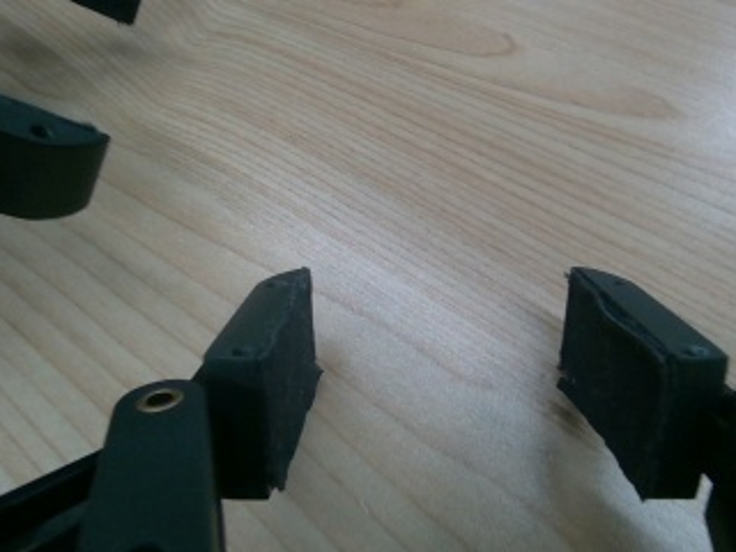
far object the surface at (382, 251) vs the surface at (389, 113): the surface at (389, 113)
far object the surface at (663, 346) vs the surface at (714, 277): the surface at (714, 277)
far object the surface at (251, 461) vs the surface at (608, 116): the surface at (608, 116)
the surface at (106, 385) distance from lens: 12 cm
